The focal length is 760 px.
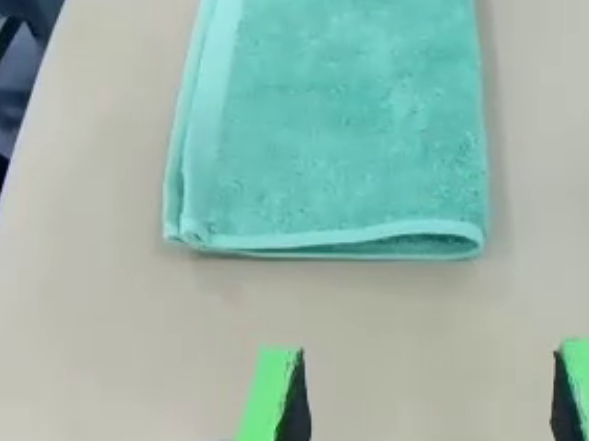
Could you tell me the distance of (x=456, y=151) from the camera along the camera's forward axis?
1.285 feet

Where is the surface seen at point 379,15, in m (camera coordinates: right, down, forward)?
(0.051, -0.128, 0.462)

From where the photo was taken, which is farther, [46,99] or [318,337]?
[46,99]

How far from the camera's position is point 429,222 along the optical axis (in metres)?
0.36

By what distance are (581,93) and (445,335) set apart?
0.18 metres

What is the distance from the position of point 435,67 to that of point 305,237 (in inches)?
5.21

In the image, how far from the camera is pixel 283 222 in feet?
1.27

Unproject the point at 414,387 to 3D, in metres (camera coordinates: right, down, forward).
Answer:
(0.054, 0.078, 0.345)

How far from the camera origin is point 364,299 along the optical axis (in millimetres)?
371

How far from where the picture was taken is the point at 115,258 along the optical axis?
0.40 meters

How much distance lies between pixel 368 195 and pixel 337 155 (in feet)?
0.11

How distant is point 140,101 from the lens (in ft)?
1.49

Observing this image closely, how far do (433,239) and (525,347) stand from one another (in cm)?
7.2

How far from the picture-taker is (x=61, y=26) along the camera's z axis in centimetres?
49.9

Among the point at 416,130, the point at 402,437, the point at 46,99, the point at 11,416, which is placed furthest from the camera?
the point at 46,99

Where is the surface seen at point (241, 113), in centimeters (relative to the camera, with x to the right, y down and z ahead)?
(-3.1, -6.0, 42.8)

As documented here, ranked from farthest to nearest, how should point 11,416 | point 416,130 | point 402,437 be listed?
point 416,130 → point 11,416 → point 402,437

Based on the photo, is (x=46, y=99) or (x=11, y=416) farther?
(x=46, y=99)

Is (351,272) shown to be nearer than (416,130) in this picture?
Yes

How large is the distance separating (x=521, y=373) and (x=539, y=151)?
0.13m

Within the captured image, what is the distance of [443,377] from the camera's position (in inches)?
13.63

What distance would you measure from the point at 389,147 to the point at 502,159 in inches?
2.52

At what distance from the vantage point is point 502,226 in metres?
0.38
